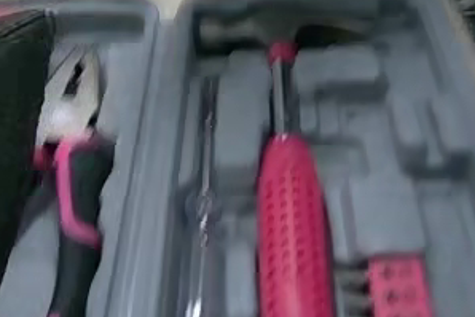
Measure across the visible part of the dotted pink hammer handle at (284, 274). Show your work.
True size ≈ 2.1 cm
Opposite edges: (260, 277), (330, 270)
Apparent size = √((330 − 260)² + (277 − 270)²) = 70 px
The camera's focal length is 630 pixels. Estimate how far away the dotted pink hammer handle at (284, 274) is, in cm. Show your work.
Distance = focal length × true size / apparent size = 630 × 2.1 / 70 = 18.9 cm
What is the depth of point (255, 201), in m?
0.22
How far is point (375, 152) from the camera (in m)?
0.23
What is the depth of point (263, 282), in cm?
18.6
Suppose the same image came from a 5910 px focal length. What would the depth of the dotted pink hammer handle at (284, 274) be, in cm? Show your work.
Distance = focal length × true size / apparent size = 5910 × 2.1 / 70 = 177.3 cm
